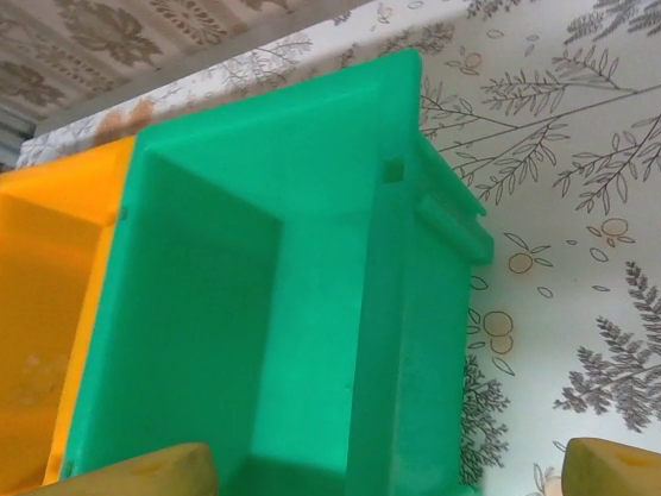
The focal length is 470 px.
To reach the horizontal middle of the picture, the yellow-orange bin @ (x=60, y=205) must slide right.
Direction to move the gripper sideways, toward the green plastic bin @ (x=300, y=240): left.
